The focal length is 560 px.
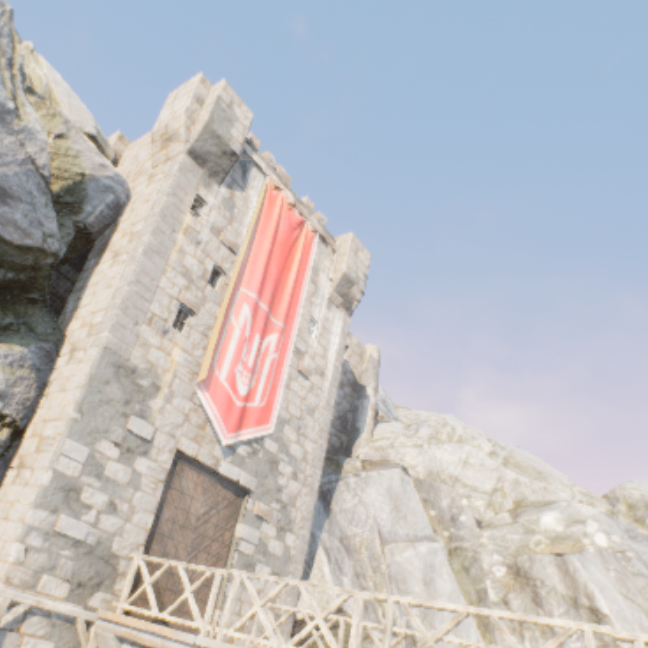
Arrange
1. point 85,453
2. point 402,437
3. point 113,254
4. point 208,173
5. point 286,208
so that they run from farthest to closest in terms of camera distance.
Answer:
point 402,437
point 286,208
point 208,173
point 113,254
point 85,453

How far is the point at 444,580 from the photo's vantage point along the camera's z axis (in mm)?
21129

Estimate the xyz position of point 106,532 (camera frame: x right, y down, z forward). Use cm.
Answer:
(-482, 462, 1177)

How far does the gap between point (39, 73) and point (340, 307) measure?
12.7 meters

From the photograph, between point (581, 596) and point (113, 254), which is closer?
point (113, 254)

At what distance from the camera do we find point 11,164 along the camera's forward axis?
12167mm

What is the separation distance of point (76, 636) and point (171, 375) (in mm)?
6152

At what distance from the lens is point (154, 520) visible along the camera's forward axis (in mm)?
13090

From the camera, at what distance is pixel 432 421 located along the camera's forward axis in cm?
2962

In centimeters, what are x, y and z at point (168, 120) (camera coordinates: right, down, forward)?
(-474, -608, 1666)

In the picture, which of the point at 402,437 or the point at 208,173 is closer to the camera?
the point at 208,173

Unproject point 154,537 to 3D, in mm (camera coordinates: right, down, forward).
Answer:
(-4129, 5173, 13001)

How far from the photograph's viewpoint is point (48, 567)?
416 inches

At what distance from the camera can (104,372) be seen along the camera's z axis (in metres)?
12.5

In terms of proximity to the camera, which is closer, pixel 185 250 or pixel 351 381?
pixel 185 250

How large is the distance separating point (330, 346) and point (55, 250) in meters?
10.1

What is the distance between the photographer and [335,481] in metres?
22.3

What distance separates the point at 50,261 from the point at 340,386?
601 inches

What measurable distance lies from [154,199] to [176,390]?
5389 mm

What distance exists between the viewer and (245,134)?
17.6 m

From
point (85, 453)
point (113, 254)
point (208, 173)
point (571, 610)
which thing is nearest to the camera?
point (85, 453)

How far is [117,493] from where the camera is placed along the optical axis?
12158mm

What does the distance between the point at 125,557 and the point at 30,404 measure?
166 inches
